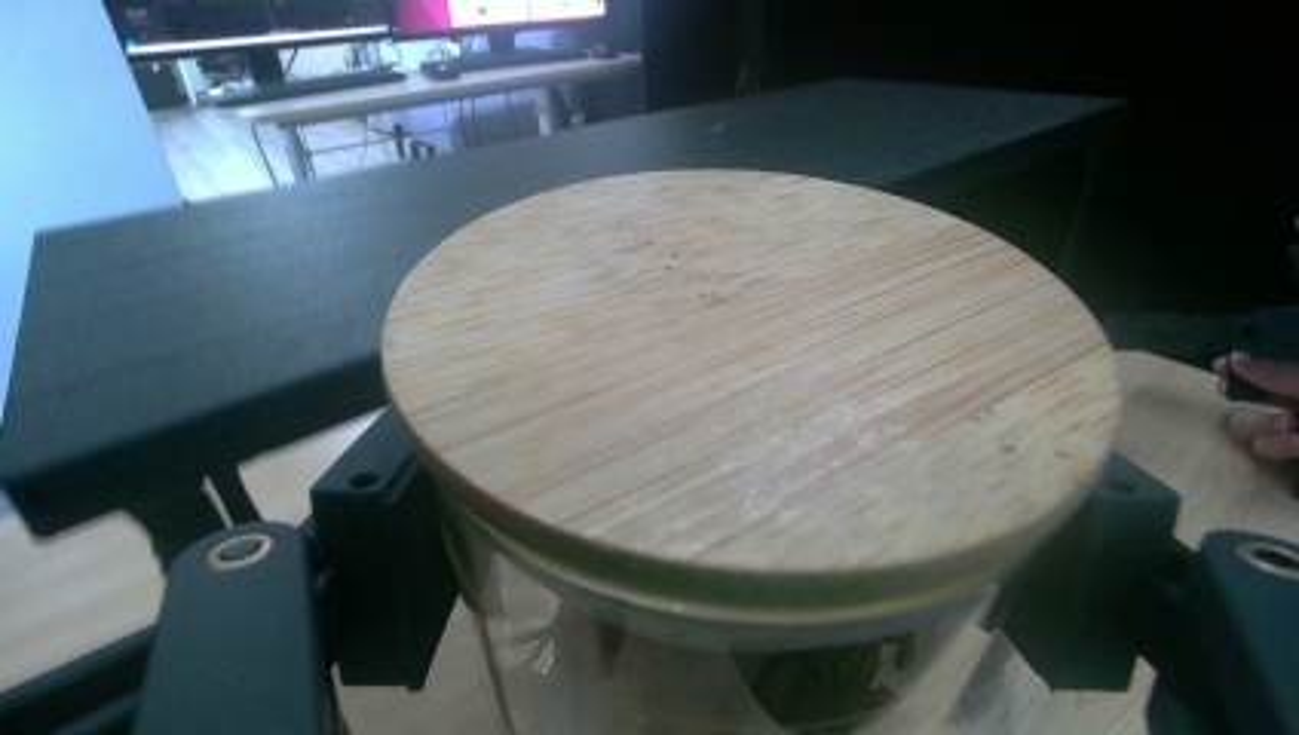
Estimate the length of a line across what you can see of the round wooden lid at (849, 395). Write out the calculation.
Real span ~ 7.1 cm
Edges: (390, 395), (1116, 395)
Span in the image = 1116 - 390 = 726 px
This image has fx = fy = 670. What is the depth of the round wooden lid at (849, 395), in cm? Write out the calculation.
Distance = focal length * real span / span in the image = 670 * 7.1 / 726 = 6.6 cm
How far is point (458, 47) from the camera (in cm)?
187.3
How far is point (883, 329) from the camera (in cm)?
7.3
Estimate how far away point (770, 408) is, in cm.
6.3
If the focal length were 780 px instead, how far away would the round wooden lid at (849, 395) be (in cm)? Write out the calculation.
Distance = focal length * real span / span in the image = 780 * 7.1 / 726 = 7.6 cm
